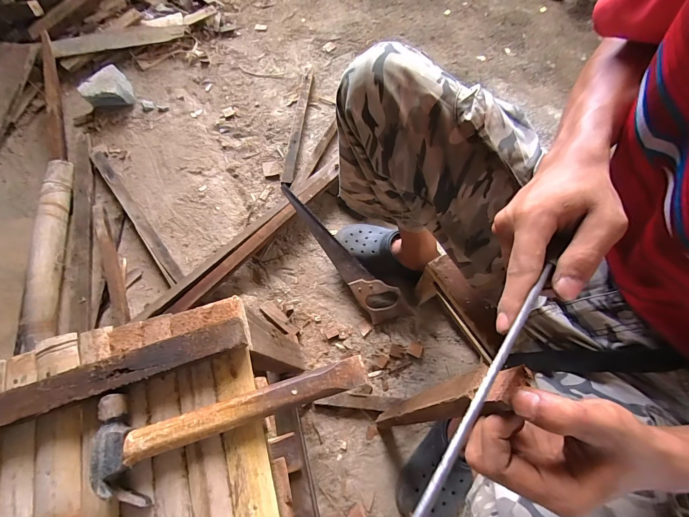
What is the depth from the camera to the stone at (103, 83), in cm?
95.8
